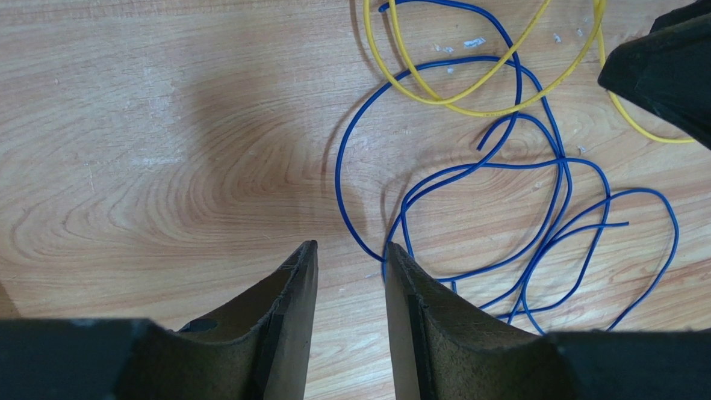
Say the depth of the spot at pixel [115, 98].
4.7 in.
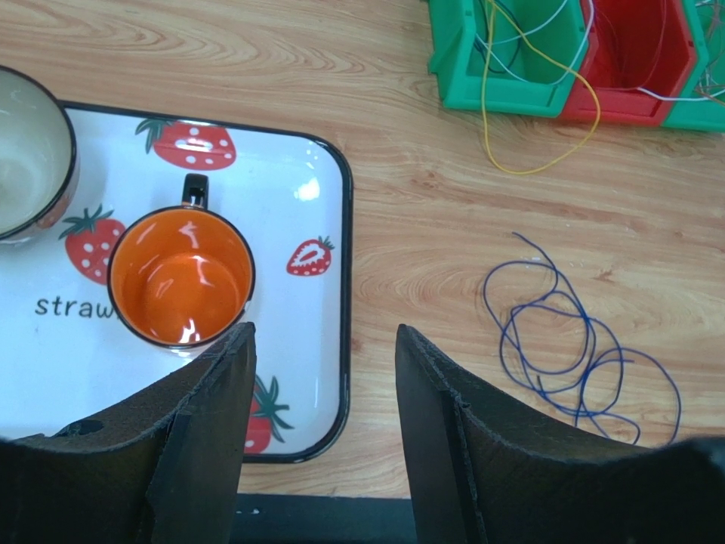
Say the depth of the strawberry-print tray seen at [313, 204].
16.5 in.
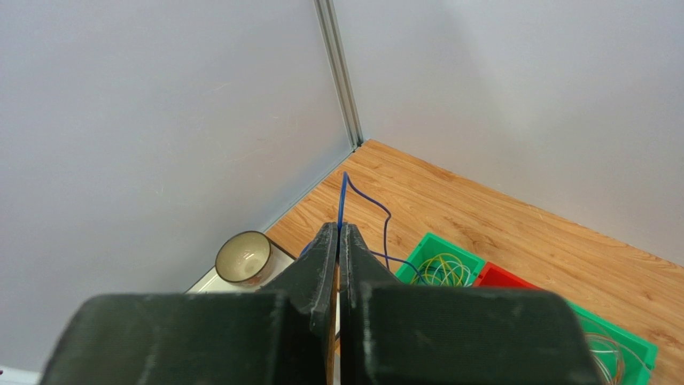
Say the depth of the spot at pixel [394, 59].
29.8 in.
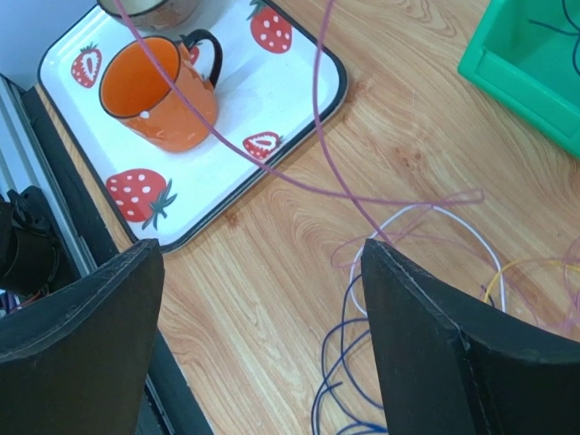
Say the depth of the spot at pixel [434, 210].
16.4 in.
